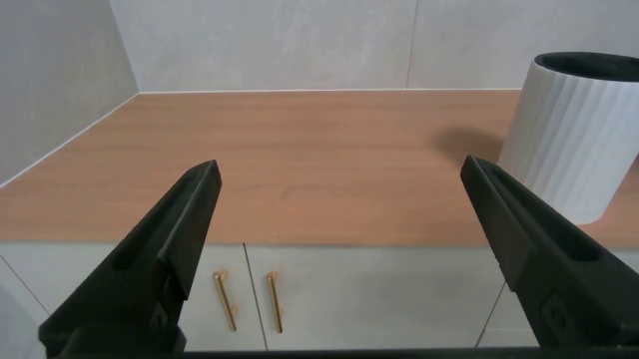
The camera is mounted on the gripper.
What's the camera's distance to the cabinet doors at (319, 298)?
about 554 mm

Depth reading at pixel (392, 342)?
about 633 mm

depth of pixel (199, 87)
about 968 mm

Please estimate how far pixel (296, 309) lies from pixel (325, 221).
about 208 mm

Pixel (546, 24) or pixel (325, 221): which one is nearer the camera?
pixel (325, 221)

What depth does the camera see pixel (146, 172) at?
about 594 mm

